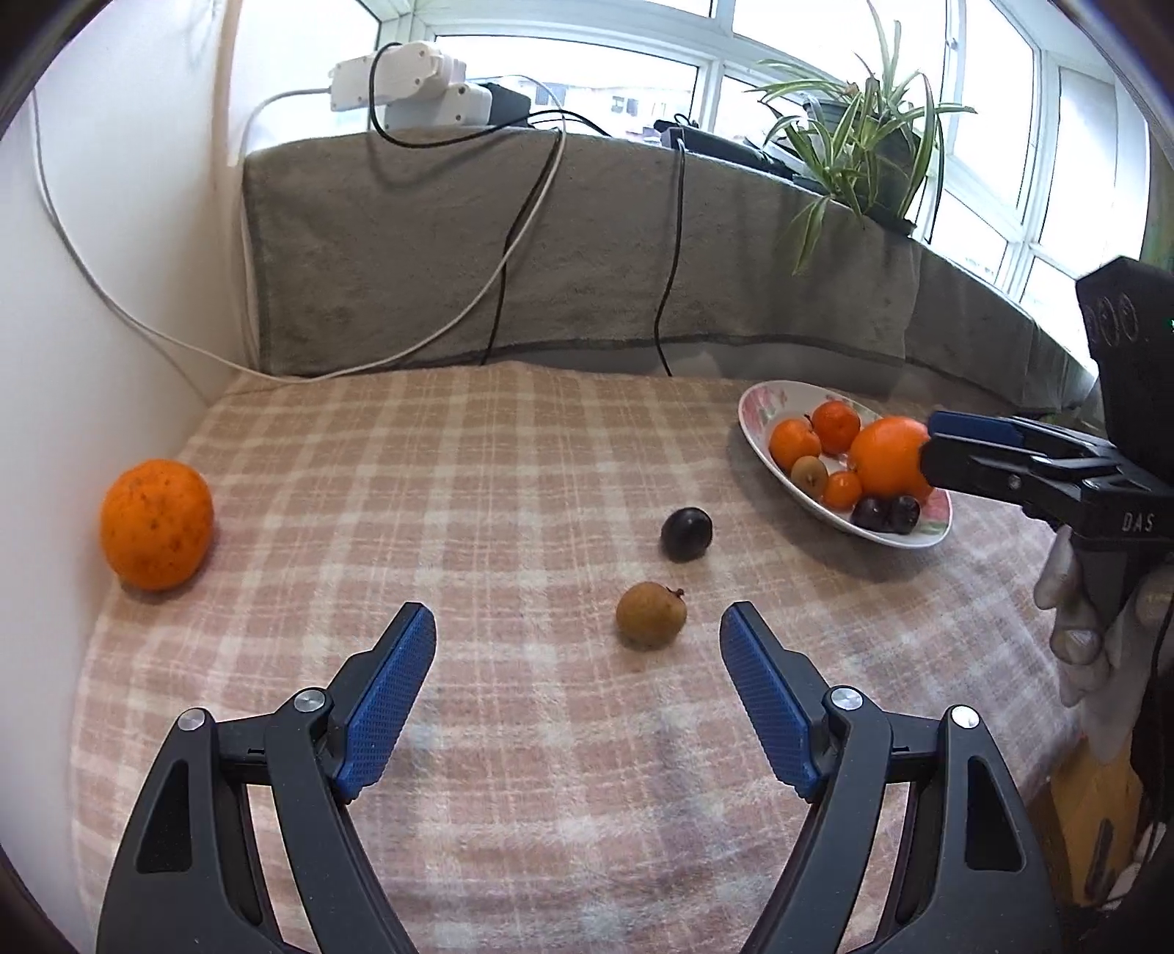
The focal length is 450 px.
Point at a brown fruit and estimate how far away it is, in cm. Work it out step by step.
Pixel: (650, 614)
Edges: (617, 606), (683, 625)
Apparent size = √((683 − 617)² + (625 − 606)²) = 69 px
Actual size ≈ 2.9 cm
Distance from the camera = focal length × actual size ÷ apparent size = 450 × 2.9 ÷ 69 = 18.9 cm
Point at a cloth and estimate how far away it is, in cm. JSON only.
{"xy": [577, 793], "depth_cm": 13.4}
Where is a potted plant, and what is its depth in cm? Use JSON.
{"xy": [850, 153], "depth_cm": 20.5}
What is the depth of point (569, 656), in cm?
17.9
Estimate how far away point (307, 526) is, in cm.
20.9
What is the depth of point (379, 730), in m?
0.074
